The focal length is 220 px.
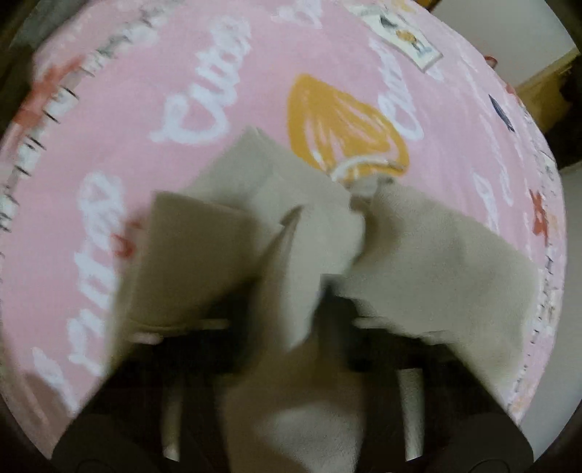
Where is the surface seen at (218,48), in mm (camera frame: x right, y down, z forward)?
(-64, -159, 143)

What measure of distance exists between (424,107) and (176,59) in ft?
0.84

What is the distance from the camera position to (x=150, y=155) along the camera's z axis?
4.74 inches

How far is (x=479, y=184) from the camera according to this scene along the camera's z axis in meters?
0.20

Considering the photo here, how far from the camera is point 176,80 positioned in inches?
5.20

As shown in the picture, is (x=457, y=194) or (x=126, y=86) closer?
(x=126, y=86)

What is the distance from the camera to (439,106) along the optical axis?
8.06 inches

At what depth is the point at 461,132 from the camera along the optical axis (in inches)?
8.17

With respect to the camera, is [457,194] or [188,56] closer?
[188,56]

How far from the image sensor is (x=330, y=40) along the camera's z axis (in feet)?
0.57

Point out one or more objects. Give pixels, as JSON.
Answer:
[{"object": "garment", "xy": [313, 255]}]

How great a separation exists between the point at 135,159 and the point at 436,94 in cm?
33.3

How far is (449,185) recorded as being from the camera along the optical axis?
18.0 cm

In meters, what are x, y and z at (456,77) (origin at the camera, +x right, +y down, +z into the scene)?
(0.292, -0.269, 0.245)

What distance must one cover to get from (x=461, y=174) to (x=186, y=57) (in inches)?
11.59

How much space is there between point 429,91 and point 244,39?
0.23 metres

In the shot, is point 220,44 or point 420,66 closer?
point 220,44

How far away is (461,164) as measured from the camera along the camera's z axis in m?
0.19
